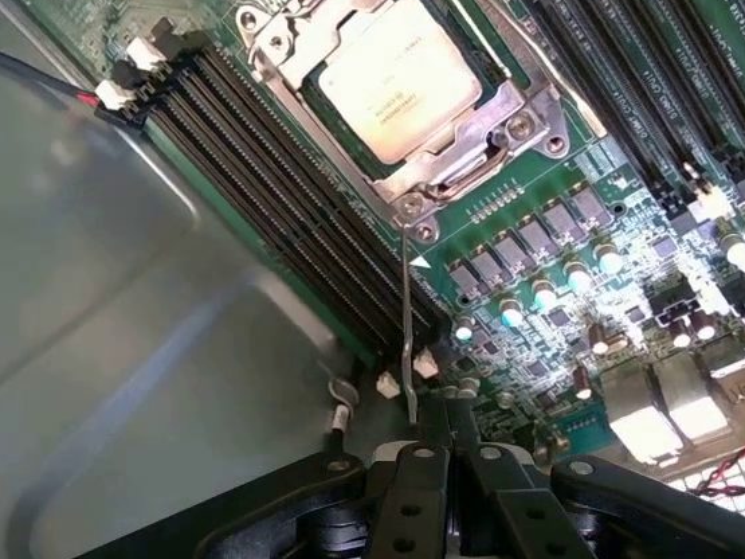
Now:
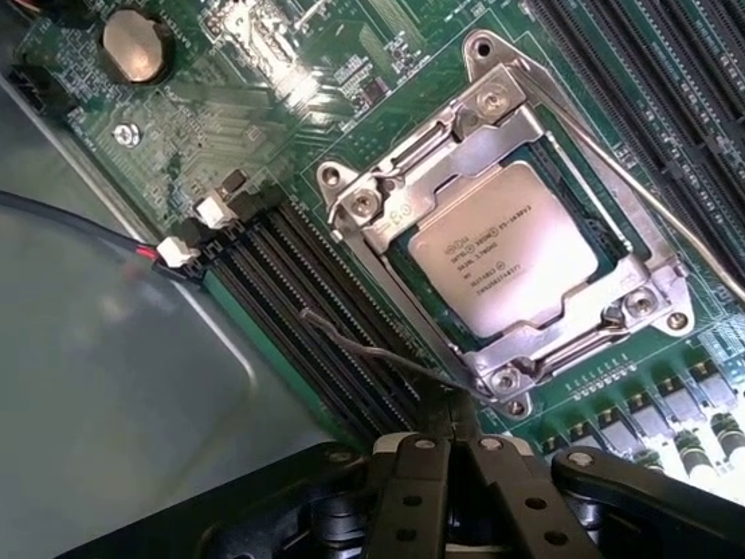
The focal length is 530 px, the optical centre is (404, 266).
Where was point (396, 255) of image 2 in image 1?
[310, 93]
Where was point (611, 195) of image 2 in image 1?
[492, 26]
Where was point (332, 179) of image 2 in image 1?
[249, 23]
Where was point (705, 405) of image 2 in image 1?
[582, 221]
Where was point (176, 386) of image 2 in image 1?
[123, 212]
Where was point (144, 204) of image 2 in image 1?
[82, 58]
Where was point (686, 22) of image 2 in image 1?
out of view
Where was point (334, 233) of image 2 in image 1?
[255, 73]
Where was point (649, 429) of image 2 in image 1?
[536, 245]
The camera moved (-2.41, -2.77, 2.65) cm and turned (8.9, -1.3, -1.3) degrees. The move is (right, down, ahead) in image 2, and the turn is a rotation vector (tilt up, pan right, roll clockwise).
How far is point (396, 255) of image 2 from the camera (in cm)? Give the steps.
In image 1: (310, 93)
Lens distortion: small
Without the rotation = (310, 93) rotated by (-8.9, 1.3, 1.3) degrees = (329, 179)
Disparity in y = 179 − 255 = -76 px
Pixels from centre = 179 − 266 = -87 px
Depth = (focal length × move down − pixels from centre × move ahead) ÷ disparity = (530 × (-2.77) − (-87) × 2.65) ÷ (-76) = (-1468.1 − (-230.55)) ÷ (-76) = -1237.55 ÷ (-76) = 16.3 cm
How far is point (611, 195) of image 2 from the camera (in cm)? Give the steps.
In image 1: (492, 26)
Lens distortion: small
Without the rotation = (492, 26) rotated by (-8.9, 1.3, 1.3) degrees = (504, 121)
Disparity in x = 504 − 611 = -107 px
Pixels from centre = 504 − 404 = 100 px
Depth = (focal length × move right − pixels from centre × move ahead) ÷ disparity = (530 × (-2.41) − 100 × 2.65) ÷ (-107) = (-1277.3 − 265) ÷ (-107) = -1542.3 ÷ (-107) = 14.4 cm
